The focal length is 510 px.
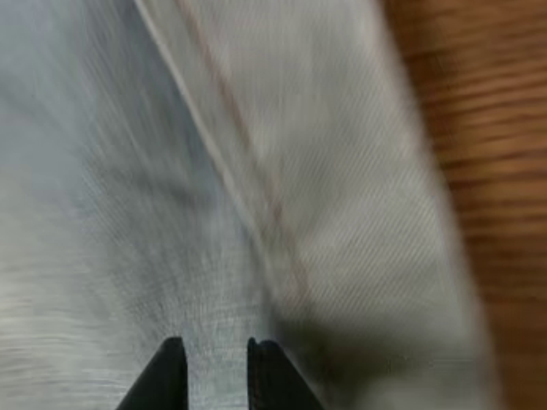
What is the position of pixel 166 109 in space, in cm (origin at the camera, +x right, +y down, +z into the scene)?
(-2.6, -2.3, 11.9)

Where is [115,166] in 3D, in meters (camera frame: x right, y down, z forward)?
(-0.041, -0.010, 0.130)

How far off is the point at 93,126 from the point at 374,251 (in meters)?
0.077

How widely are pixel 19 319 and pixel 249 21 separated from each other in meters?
0.120

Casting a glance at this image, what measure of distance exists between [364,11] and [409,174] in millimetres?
30

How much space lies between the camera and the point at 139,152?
0.411ft

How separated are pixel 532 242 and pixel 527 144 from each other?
1.7 cm

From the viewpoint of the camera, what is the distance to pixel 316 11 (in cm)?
9.5

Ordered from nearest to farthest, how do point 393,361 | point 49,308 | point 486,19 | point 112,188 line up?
point 486,19 → point 393,361 → point 112,188 → point 49,308

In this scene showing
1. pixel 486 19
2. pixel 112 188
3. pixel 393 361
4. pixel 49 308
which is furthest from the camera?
pixel 49 308

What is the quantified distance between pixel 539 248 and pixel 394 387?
0.135 feet

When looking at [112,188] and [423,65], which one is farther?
[112,188]

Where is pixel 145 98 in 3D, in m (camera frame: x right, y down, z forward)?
(-0.031, -0.026, 0.120)

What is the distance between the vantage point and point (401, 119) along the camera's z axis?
0.094 m

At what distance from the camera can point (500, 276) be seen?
94mm

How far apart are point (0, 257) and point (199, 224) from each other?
7.7 centimetres

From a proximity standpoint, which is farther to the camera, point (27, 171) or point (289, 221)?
point (27, 171)

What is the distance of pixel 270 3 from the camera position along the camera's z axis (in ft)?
0.329

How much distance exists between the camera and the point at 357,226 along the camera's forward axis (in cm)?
10.4

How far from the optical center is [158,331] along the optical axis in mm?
134

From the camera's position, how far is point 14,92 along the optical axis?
136 millimetres

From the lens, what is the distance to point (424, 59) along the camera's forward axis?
0.291 ft
